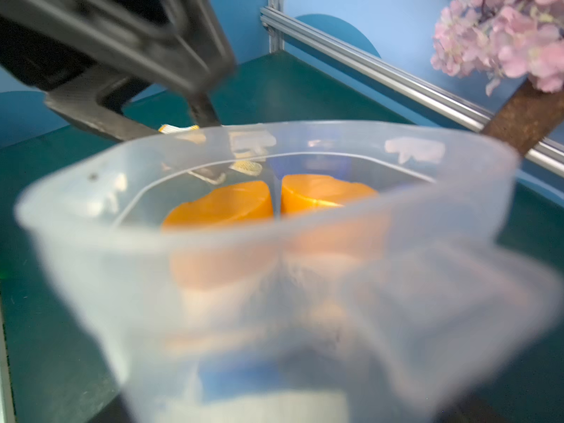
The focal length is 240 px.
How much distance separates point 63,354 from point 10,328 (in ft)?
0.256

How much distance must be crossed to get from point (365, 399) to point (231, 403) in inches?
1.36

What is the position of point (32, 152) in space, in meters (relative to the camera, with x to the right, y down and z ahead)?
(-0.478, -0.106, 0.466)

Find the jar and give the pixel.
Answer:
(281, 293)

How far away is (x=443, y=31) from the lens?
315 millimetres

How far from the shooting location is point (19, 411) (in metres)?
0.254

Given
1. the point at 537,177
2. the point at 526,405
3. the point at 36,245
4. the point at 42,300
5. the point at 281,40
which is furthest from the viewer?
the point at 281,40

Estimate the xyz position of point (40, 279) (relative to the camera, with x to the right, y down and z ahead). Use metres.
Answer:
(-0.315, 0.082, 0.326)

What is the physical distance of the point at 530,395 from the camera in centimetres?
25.8

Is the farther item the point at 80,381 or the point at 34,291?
the point at 34,291

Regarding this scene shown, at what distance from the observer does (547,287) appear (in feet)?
1.050

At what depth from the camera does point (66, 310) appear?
1.000ft

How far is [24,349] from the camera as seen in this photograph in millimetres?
283

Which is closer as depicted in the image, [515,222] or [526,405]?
[526,405]

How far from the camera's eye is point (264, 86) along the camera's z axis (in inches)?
23.75

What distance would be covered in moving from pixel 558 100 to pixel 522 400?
291 mm

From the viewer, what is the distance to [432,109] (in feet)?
1.533

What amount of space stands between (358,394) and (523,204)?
0.523 metres
